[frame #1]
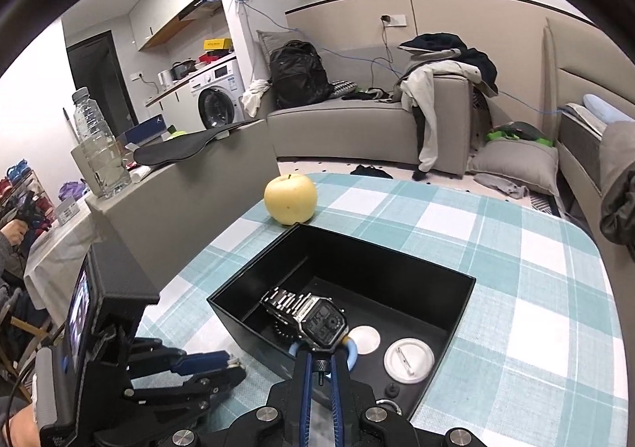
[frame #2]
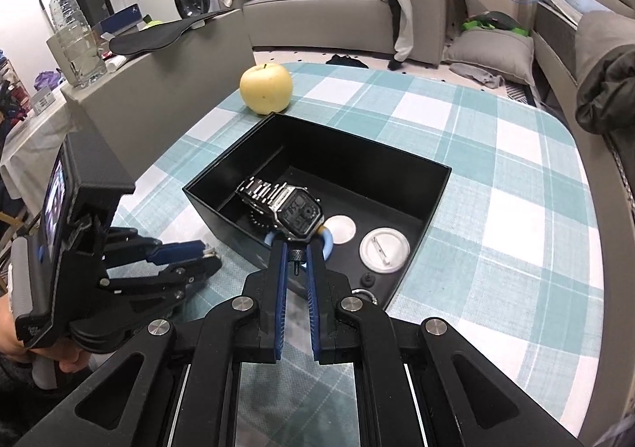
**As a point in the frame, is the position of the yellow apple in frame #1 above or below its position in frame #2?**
below

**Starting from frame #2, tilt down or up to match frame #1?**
up

